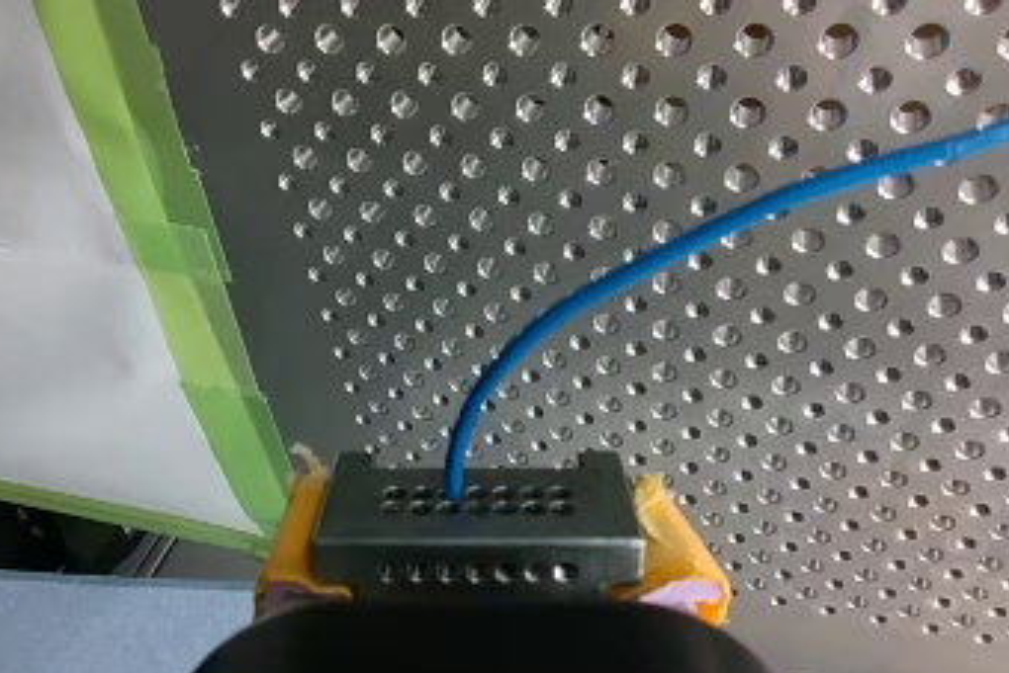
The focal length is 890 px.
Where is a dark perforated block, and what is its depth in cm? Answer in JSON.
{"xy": [482, 526], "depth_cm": 11.0}
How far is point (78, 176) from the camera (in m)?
0.343
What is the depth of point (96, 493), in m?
0.531
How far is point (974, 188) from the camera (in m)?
0.239
